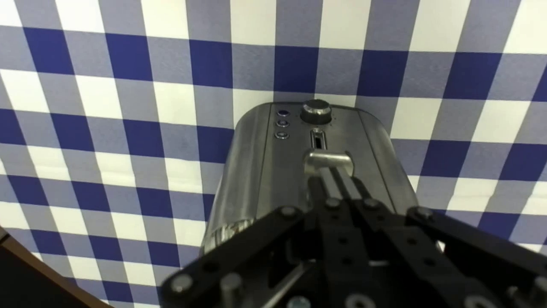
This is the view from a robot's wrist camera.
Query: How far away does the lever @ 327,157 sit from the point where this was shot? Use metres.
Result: 0.177 m
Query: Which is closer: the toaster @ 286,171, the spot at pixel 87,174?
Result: the toaster @ 286,171
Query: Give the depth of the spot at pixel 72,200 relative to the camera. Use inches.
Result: 15.6 in
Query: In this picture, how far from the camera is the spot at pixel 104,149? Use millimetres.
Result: 356 mm
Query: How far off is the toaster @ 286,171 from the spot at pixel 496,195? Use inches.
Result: 10.7 in
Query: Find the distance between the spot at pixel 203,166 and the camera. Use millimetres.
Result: 356 mm
